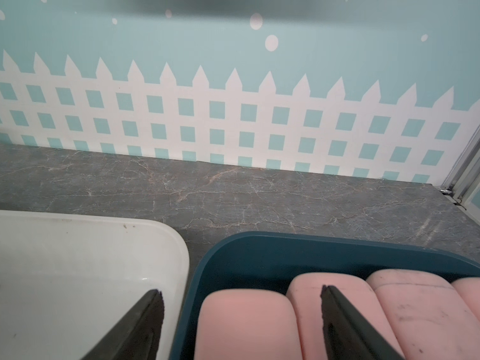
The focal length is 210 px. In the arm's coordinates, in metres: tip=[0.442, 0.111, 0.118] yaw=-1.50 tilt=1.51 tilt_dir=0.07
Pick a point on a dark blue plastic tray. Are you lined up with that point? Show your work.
Dark blue plastic tray: pixel (269, 243)
Spot straight below the gripper: (239, 339)
Gap right in the picture: about 0.026 m
Gap up in the picture: about 0.082 m
Picture right, in the arm's axes = (cos(yaw), sin(yaw)) = (cos(-1.50), sin(-1.50)) = (0.071, -0.997)
Picture up, in the arm's axes = (-sin(yaw), cos(yaw)) = (0.997, 0.071)
Move = gap right * picture right + gap up * picture up = 0.026 * (0.071, -0.997) + 0.082 * (0.997, 0.071) = (0.084, -0.020) m
Goal = tip + move = (0.442, 0.111) + (0.084, -0.020) = (0.526, 0.091) m
Distance to move = sqrt(0.084^2 + (-0.020)^2) = 0.086 m
Lined up (within 0.02 m)? 0.086 >= 0.02, so no
